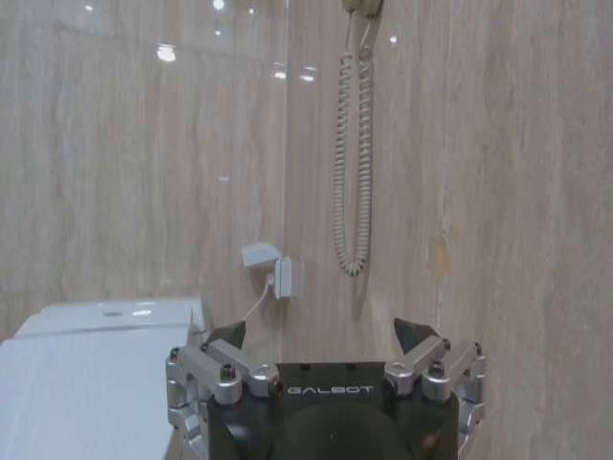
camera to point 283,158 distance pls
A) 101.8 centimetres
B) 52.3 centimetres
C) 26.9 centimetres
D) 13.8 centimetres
A) 101.8 centimetres
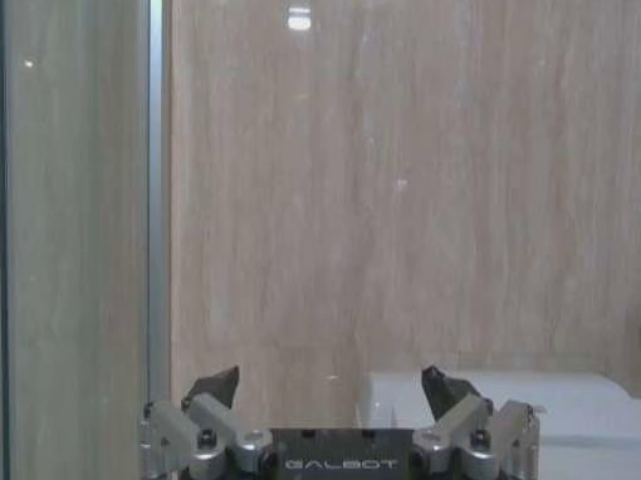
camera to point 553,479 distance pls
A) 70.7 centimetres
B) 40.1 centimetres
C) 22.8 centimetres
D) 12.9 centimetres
B) 40.1 centimetres
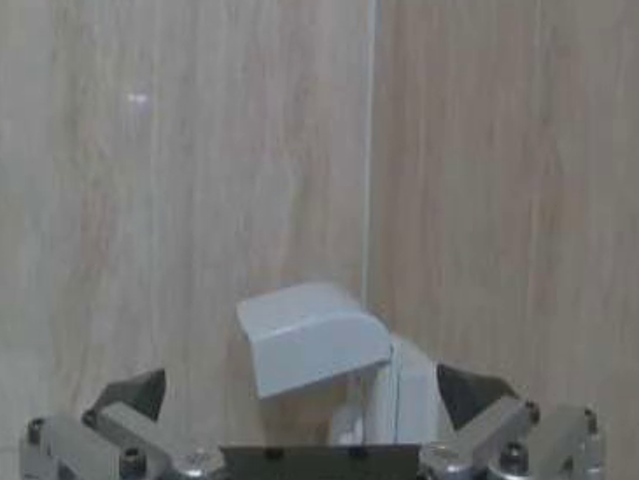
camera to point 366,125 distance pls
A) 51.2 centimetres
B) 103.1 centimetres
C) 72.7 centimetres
A) 51.2 centimetres
